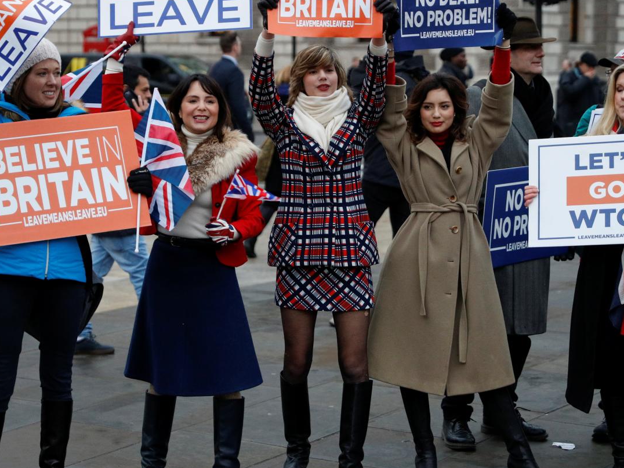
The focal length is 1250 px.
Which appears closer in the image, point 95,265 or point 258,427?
point 258,427

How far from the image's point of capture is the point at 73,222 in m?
4.63

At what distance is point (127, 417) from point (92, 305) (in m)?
1.46

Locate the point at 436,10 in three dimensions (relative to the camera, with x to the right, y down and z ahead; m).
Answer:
(0.54, -0.97, 5.46)

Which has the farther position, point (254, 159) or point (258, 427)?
point (258, 427)

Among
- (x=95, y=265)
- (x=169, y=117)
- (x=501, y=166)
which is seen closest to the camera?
(x=169, y=117)

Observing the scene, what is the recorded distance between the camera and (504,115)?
5.19 m

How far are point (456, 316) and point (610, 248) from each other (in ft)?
2.23

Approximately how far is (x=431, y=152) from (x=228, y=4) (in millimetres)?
1086

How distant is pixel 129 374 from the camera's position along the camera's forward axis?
5024mm

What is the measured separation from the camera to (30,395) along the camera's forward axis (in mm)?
6594

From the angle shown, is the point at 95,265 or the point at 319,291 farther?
the point at 95,265

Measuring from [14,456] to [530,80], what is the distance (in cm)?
293

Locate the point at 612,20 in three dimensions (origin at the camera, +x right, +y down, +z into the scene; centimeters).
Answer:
(932, -663, 3882)

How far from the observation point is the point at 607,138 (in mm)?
5034

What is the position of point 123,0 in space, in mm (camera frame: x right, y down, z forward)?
(-803, -992, 5336)

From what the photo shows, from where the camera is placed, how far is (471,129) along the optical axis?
524cm

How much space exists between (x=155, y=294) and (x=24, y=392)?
81.5 inches

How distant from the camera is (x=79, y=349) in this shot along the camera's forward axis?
762cm

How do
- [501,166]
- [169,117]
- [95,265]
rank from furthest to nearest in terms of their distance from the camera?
1. [95,265]
2. [501,166]
3. [169,117]

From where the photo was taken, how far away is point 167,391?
4.87 meters

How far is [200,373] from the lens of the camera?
4878mm

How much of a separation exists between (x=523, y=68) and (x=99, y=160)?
217 centimetres
